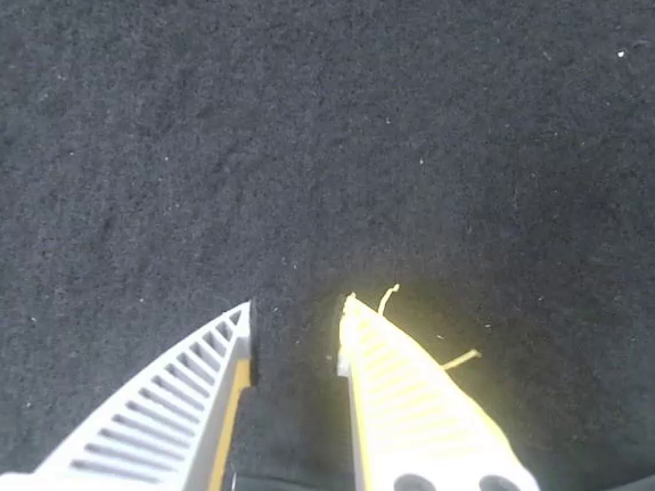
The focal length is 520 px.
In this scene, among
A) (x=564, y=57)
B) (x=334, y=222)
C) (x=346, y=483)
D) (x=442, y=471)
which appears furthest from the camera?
(x=564, y=57)

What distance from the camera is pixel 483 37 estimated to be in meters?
0.193

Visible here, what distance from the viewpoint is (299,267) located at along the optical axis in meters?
0.165

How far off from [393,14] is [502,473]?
16.7 cm

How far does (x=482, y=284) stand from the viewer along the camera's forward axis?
6.57 inches

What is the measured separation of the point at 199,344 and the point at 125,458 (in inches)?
1.33

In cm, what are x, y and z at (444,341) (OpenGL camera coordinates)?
(3.6, -2.9, -16.1)

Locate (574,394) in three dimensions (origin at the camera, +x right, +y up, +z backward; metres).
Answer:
(0.074, -0.045, -0.159)

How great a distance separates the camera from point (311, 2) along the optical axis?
0.195 metres

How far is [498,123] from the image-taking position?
18.3 centimetres

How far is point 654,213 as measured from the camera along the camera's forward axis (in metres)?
0.175

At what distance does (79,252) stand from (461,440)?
13.1 centimetres

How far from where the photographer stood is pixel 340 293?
0.537 ft

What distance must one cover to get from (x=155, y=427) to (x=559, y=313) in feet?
0.422

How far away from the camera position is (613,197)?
17.6 centimetres

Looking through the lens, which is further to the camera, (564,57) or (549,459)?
(564,57)

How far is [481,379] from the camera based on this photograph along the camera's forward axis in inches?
6.24

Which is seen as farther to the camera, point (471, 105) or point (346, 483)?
point (471, 105)

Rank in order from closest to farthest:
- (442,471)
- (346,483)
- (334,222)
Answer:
(442,471) < (346,483) < (334,222)

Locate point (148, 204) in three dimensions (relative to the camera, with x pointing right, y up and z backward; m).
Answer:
(-0.059, 0.014, -0.169)

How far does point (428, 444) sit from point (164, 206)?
117mm

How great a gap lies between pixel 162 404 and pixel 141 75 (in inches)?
5.16

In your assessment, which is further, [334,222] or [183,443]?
[334,222]
